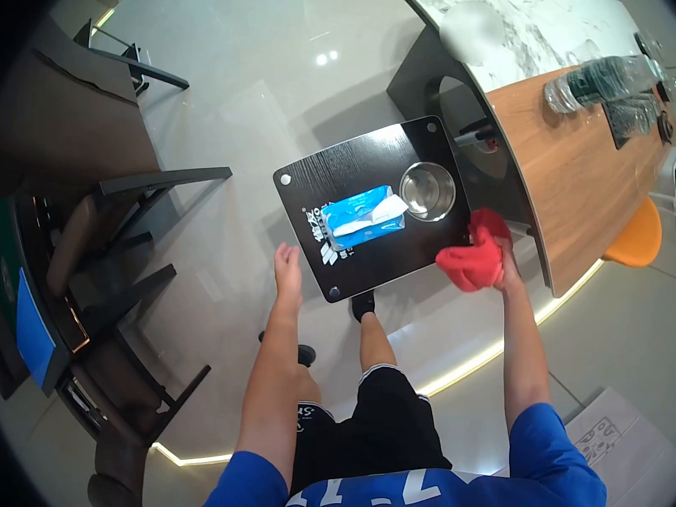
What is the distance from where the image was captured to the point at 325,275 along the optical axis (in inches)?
23.12

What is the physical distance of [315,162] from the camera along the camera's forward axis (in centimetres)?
52.3

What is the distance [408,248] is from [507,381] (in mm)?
356

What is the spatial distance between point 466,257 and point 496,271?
0.070 m

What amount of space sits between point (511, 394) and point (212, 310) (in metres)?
1.280

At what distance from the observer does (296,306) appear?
1.508ft

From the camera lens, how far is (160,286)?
3.768 feet

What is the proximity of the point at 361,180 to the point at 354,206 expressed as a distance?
61mm

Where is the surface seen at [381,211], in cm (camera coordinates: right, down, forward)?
(8.0, -7.8, 46.7)

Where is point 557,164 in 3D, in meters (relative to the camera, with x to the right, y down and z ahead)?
(0.364, -0.154, 0.299)

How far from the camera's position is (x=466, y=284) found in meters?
0.486

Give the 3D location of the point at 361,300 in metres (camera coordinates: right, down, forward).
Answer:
(0.096, 0.191, 1.043)

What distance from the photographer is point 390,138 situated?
0.515 meters

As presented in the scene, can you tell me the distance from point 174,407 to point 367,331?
1002 mm

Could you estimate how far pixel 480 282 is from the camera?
45.1 centimetres

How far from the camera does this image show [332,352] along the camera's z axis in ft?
3.984

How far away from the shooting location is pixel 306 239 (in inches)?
22.13

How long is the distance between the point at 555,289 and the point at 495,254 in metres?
0.148
